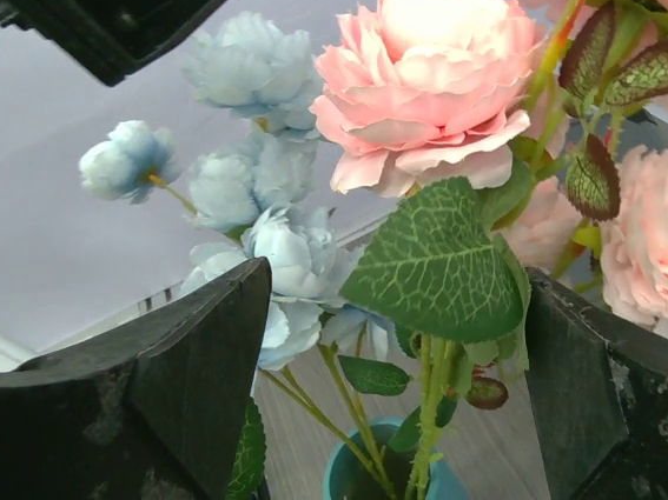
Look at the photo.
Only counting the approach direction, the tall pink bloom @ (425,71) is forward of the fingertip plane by 0.019 meters.
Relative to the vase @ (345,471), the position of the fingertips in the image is higher.
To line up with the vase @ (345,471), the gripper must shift left.
